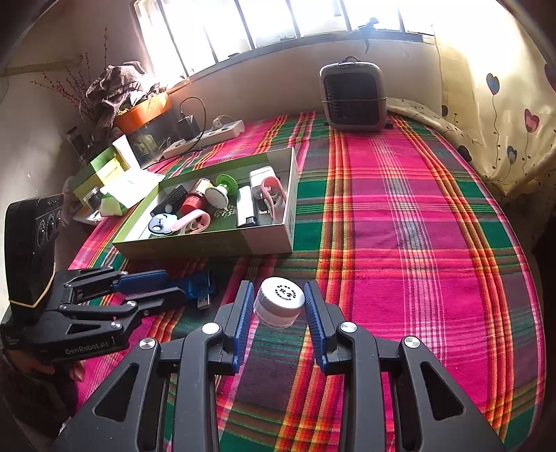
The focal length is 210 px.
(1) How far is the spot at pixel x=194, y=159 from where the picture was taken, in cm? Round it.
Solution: 46 cm.
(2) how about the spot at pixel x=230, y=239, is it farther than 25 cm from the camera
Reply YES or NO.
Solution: NO
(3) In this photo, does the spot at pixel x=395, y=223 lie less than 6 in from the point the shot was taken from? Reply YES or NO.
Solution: NO
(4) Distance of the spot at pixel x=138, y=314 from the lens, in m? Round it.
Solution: That's 0.12 m.
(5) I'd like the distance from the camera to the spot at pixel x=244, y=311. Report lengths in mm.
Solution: I'd estimate 93 mm.
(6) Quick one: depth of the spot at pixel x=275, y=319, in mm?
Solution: 110 mm.
